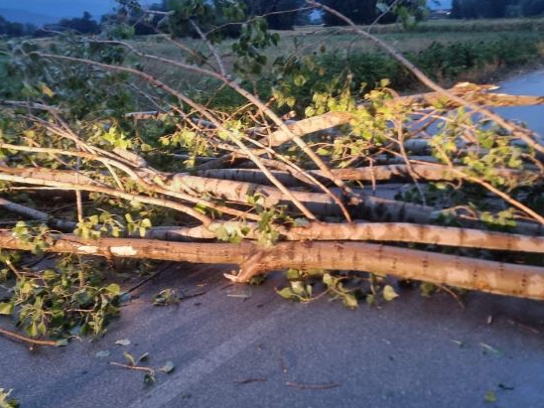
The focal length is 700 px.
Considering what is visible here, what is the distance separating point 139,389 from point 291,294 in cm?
113

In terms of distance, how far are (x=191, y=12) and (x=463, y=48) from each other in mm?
9139

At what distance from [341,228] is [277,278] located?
0.65 meters

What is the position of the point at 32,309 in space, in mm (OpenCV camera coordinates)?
(-1356, 595, 3944)

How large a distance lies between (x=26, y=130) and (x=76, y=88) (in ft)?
1.79

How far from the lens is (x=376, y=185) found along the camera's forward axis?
5.28m

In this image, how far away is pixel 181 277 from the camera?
4.62 meters

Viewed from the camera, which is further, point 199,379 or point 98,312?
point 98,312

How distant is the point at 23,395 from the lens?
10.8 feet

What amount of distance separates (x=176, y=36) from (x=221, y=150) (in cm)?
93

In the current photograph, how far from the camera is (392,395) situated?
10.3ft

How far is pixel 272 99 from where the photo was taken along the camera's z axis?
5037mm

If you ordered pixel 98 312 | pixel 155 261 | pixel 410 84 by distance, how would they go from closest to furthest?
1. pixel 98 312
2. pixel 155 261
3. pixel 410 84

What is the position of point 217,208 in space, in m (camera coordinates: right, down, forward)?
(-0.33, 0.03, 4.30)

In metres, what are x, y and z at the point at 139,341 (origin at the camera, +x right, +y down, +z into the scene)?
(-0.71, 0.74, 3.77)

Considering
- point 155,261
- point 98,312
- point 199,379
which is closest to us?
point 199,379

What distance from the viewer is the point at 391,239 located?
405cm

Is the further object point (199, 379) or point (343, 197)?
point (343, 197)

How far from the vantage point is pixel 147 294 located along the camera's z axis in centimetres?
441

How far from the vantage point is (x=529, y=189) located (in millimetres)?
4788

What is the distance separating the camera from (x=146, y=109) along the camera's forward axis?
19.9 ft

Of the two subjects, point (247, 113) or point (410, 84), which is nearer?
point (247, 113)

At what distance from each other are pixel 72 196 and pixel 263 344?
2.56m
